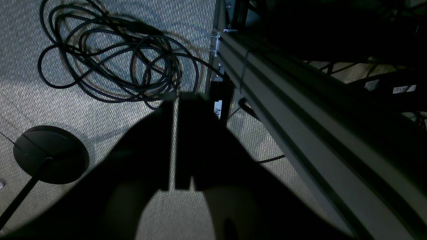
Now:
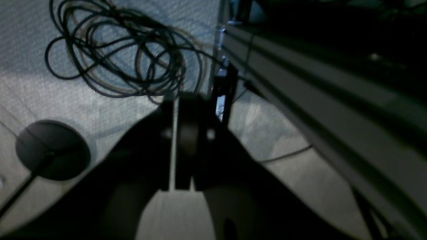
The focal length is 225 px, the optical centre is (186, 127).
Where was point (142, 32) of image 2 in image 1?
[137, 38]
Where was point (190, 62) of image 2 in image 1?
[186, 66]
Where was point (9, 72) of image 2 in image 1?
[3, 79]
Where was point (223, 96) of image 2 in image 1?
[219, 101]
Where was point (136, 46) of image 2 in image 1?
[131, 52]
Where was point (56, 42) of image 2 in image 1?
[49, 50]
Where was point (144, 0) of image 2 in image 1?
[137, 5]
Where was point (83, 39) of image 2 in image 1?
[76, 46]
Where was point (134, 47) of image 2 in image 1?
[129, 53]
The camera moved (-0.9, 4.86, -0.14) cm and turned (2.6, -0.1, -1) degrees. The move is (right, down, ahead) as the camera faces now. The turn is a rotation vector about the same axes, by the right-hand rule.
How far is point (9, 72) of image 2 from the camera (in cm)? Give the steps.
Same point in image 1: (3, 79)
Lens distortion: small
Without the rotation = (3, 79) rotated by (-2.6, 0.1, 1) degrees = (6, 87)
Parallax in y = 87 − 72 = 15 px
Pixels from centre = 87 − 127 = -40 px
Depth = (focal length × move down − pixels from centre × move ahead) ÷ parallax = (225 × 4.86 − (-40) × (-0.14)) ÷ 15 = (1093.5 − 5.6) ÷ 15 = 1087.9 ÷ 15 = 72.5 cm
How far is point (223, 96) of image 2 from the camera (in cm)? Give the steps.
Same point in image 1: (219, 101)
Lens distortion: small
Without the rotation = (219, 101) rotated by (-2.6, 0.1, 1) degrees = (220, 112)
Parallax in y = 112 − 96 = 16 px
Pixels from centre = 112 − 127 = -15 px
Depth = (focal length × move down − pixels from centre × move ahead) ÷ parallax = (225 × 4.86 − (-15) × (-0.14)) ÷ 16 = (1093.5 − 2.1) ÷ 16 = 1091.4 ÷ 16 = 68.2 cm
